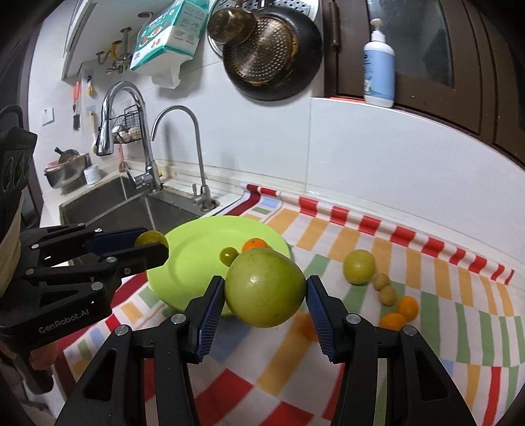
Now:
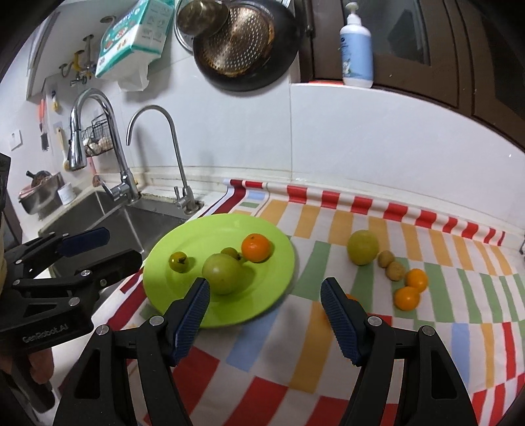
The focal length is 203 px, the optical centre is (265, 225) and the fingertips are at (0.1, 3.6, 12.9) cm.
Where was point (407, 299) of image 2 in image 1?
[390, 324]
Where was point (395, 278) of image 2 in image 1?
[386, 303]
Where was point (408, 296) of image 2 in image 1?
[393, 322]
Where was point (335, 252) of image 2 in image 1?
[332, 267]
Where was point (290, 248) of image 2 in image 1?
[288, 257]
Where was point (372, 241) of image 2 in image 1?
[368, 261]
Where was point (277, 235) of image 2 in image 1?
[277, 243]
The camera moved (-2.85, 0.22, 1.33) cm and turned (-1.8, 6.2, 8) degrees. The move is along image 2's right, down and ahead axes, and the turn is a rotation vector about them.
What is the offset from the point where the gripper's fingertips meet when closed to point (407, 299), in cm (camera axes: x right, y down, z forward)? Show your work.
In image 1: (390, 324)
Lens distortion: too large to triangulate
Depth ≈ 18.8 cm
Right of the camera ≈ 17.1 cm
Down from the camera ≈ 8.9 cm
Offset = (right, down, depth) − fingertips = (17.1, 8.9, 18.8) − (0.1, 3.6, 12.9) = (17.0, 5.3, 5.9) cm
Between the fingers? no
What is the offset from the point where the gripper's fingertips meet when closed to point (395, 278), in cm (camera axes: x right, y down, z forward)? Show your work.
In image 1: (386, 303)
Lens distortion: large, but it has little effect on this depth
Corrected for the turn = (386, 303) rotated by (1.8, -6.2, -8) degrees = (365, 277)
Parallax in x = 365 − 395 = -30 px
Pixels from centre = 365 − 265 = 100 px
Depth = (focal length × move right − pixels from centre × move ahead) ÷ parallax = (203 × (-2.85) − 100 × 1.33) ÷ (-30) = (-578.55 − 133) ÷ (-30) = -711.55 ÷ (-30) = 23.7 cm
Right of the camera ≈ 18.5 cm
Down from the camera ≈ 7.5 cm
Offset = (right, down, depth) − fingertips = (18.5, 7.5, 23.7) − (0.1, 3.6, 12.9) = (18.4, 3.9, 10.8) cm
Between the fingers? no
